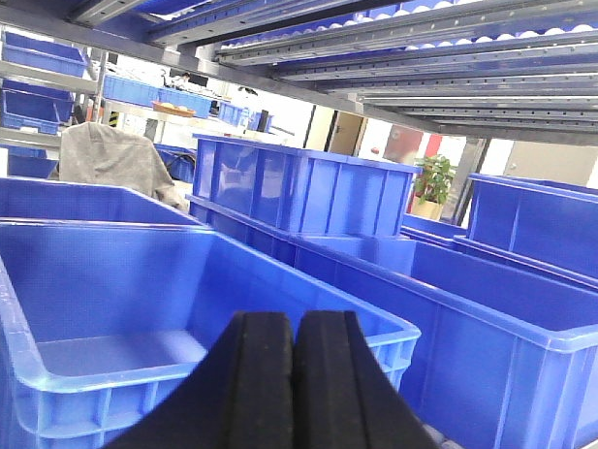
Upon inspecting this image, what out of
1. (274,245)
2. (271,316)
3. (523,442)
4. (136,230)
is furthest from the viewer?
(274,245)

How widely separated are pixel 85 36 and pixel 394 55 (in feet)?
1.956

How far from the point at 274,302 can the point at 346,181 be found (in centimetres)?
40.8

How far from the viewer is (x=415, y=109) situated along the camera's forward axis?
1326 mm

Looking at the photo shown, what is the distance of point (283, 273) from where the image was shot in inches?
22.35

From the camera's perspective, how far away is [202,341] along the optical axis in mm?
687

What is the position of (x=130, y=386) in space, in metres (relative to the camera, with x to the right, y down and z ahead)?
(-0.101, 0.097, 0.288)

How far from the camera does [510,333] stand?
51.0 cm

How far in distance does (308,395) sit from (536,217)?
3.373ft

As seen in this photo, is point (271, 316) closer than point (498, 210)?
Yes

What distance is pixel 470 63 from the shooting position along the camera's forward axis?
0.828 m

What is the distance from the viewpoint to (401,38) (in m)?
0.709

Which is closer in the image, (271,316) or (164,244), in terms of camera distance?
(271,316)

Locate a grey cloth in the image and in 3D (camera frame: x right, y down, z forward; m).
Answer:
(111, 159), at (-0.790, -0.274, 1.988)

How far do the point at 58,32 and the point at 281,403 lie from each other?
99.9 centimetres

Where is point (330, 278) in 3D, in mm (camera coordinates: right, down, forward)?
(48, 85, 747)

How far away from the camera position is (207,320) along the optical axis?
0.688 meters

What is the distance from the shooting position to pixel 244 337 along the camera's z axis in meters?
0.102

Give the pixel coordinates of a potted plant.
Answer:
(432, 181)
